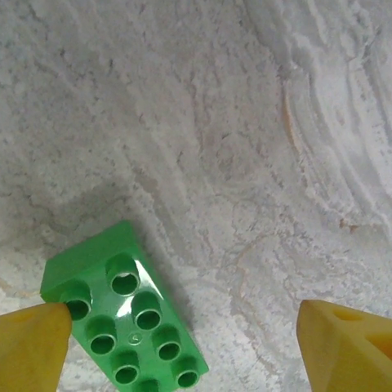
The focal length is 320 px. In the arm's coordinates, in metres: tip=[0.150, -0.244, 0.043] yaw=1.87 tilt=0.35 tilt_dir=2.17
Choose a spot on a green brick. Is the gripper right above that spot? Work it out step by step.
Green brick: pixel (126, 314)
Spot straight below the gripper: (166, 291)
Error right in the picture ≈ -0.013 m
Error up in the picture ≈ -0.006 m
Picture right, in the arm's axes = (cos(yaw), sin(yaw)) = (cos(1.87), sin(1.87)) = (-0.295, 0.956)
Picture up, in the arm's axes = (-sin(yaw), cos(yaw)) = (-0.956, -0.295)
Move = error right × picture right + error up × picture up = -0.013 × (-0.295, 0.956) + (-0.006) × (-0.956, -0.295) = (0.010, -0.011) m
Target = tip + move = (0.150, -0.244) + (0.010, -0.011) = (0.160, -0.255) m
Distance to move = √(0.010² + (-0.011)²) = 0.015 m
Lined up (within 0.02 m)? 0.015 < 0.02, so yes
